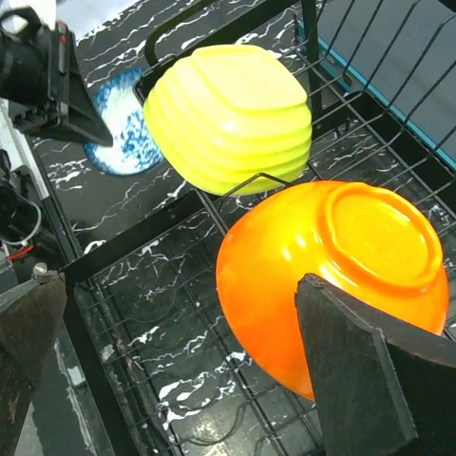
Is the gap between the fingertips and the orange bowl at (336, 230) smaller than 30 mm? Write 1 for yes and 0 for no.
0
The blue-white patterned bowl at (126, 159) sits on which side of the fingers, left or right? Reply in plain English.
To bring the tool in line with the blue-white patterned bowl at (126, 159), nudge it left.
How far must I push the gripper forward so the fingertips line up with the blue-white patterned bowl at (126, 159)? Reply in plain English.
The axial distance from the jaws to the blue-white patterned bowl at (126, 159) is 282 mm.
